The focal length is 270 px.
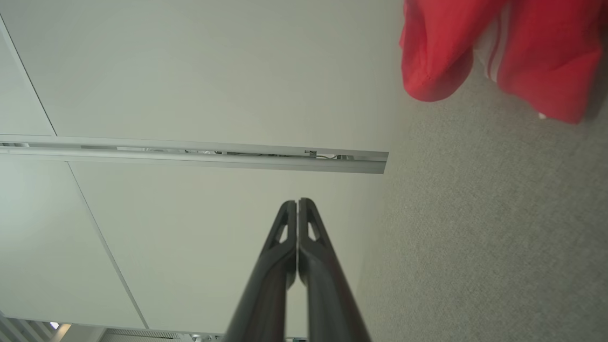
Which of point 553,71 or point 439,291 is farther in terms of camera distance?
point 439,291

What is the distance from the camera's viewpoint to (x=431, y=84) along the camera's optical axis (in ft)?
0.560

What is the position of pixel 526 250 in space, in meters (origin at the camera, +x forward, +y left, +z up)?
(0.167, -0.142, -0.051)

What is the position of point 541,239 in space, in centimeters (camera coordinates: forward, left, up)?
(15.9, -14.4, -4.1)

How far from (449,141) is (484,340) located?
170 millimetres

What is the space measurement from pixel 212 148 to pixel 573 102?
783mm

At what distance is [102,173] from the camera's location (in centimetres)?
83.9

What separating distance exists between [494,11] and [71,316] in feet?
5.992

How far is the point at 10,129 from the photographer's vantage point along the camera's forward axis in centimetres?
77.0

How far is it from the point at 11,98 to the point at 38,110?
0.266ft

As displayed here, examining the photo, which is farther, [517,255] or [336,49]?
[336,49]

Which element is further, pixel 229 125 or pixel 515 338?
pixel 229 125

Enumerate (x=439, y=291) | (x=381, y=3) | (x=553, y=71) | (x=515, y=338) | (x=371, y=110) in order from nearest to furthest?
(x=553, y=71), (x=515, y=338), (x=439, y=291), (x=381, y=3), (x=371, y=110)

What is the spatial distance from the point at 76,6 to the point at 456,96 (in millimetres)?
848

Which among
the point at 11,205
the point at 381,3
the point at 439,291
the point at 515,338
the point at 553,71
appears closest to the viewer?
the point at 553,71

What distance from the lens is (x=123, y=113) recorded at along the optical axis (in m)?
0.746

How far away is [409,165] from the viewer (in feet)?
1.137

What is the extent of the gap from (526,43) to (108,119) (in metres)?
0.925

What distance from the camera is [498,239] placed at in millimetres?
190

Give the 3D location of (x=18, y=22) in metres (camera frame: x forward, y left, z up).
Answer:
(0.628, 0.726, 0.380)

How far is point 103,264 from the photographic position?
1030mm

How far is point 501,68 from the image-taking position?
16.9 cm

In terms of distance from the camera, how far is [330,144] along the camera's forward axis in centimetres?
78.8
